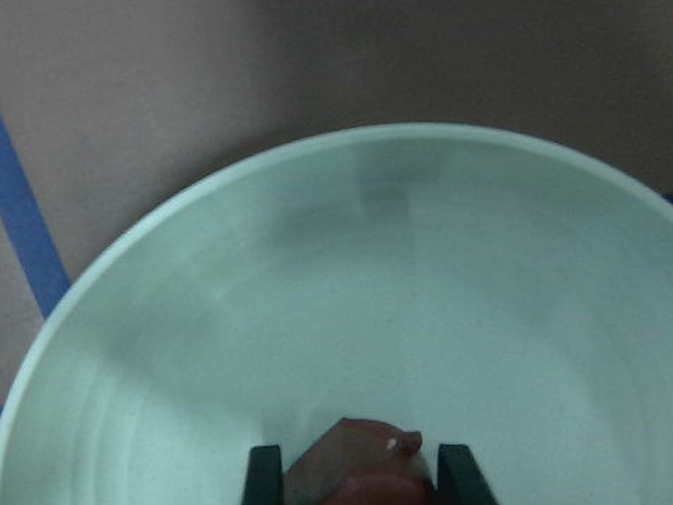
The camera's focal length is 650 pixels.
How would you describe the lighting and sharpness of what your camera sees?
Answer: The picture is dim and somewhat blurry.
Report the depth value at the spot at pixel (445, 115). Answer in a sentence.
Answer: The z-distance from the camera to the spot at pixel (445, 115) is 0.182 m.
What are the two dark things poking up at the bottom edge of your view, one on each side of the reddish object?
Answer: The tips of your gripper
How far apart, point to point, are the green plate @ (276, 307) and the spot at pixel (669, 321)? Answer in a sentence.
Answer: The vector from the green plate @ (276, 307) to the spot at pixel (669, 321) has a length of 0.106 m.
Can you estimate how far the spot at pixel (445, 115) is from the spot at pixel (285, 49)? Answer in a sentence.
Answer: The spot at pixel (285, 49) and the spot at pixel (445, 115) sit about 0.048 m from each other.
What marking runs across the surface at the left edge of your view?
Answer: A straight blue stripe
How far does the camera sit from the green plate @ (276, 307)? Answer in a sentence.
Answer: In this image, the depth of the green plate @ (276, 307) is roughly 0.182 m.
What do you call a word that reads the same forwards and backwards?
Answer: A palindrome
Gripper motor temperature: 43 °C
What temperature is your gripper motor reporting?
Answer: 43 °C
